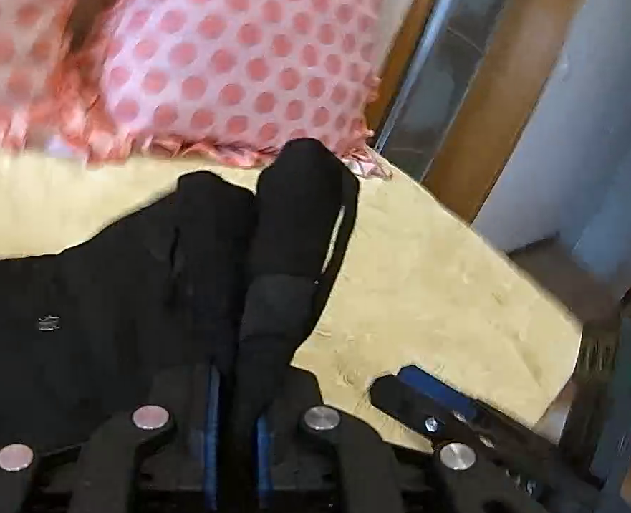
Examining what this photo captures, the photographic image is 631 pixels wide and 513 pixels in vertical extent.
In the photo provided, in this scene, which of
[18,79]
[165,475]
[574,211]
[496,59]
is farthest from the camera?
[574,211]

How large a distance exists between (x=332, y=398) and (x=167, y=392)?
0.702 ft

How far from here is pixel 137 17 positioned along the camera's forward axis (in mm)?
408

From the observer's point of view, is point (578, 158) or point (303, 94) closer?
point (303, 94)

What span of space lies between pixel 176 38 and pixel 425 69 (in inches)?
46.23

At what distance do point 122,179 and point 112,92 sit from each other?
124 millimetres

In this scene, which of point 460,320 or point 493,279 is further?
point 493,279

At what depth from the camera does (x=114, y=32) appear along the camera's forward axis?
41.9 cm

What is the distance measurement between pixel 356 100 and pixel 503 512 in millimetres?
593

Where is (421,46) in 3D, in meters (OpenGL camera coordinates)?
(0.371, 0.673, -1.298)

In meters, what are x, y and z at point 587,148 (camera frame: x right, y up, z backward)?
(1.727, 0.614, -2.298)

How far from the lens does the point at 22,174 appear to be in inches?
12.89

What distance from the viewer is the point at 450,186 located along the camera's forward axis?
1790 millimetres

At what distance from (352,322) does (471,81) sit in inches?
60.56

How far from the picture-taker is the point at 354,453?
0.251ft

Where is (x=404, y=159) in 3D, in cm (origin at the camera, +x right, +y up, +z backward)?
(35.4, 37.1, -167.0)

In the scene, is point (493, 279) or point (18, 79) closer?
point (18, 79)

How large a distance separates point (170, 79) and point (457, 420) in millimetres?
427

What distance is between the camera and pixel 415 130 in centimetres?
157.5

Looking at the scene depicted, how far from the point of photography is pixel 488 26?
1.413m

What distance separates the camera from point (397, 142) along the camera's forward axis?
1568 millimetres

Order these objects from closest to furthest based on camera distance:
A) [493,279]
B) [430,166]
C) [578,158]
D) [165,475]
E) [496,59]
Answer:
1. [165,475]
2. [493,279]
3. [496,59]
4. [430,166]
5. [578,158]

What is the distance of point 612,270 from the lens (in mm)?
3209
